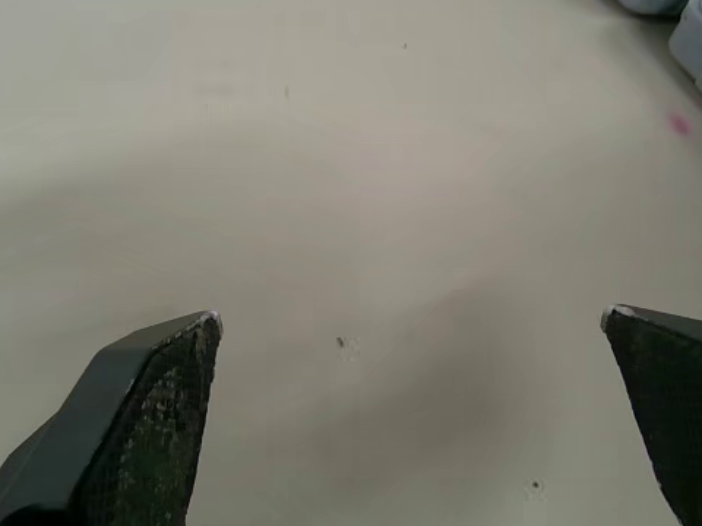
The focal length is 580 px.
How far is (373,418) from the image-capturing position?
116 millimetres

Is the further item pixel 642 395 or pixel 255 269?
pixel 255 269

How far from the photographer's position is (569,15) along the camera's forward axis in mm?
206

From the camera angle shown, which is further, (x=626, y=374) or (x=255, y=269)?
(x=255, y=269)

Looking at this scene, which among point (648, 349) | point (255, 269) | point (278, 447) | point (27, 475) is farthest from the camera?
point (255, 269)

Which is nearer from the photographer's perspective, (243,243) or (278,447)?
(278,447)

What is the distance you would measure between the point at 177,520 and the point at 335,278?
68mm

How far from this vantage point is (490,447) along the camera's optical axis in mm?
116

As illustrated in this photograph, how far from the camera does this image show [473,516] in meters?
0.109

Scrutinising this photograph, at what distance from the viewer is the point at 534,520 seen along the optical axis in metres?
0.108

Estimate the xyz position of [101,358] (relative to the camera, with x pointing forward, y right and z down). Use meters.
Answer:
(0.074, -0.032, 0.012)

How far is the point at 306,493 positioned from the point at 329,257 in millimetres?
53

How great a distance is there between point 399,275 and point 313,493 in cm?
5.3

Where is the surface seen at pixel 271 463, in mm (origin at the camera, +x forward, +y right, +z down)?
(105, -15, 37)

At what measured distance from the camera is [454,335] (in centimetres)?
12.9

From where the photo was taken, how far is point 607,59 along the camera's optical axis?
0.197m

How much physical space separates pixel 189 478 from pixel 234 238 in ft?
0.207

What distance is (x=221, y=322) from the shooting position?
12.0cm

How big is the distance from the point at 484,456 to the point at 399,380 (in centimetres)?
2.3

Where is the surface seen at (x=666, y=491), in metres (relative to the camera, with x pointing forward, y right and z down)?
(0.082, 0.046, 0.034)

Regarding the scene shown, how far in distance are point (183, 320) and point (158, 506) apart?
3.2 centimetres

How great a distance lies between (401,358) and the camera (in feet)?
0.409

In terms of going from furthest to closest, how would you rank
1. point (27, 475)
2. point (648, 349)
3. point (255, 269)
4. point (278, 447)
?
point (255, 269) → point (278, 447) → point (648, 349) → point (27, 475)
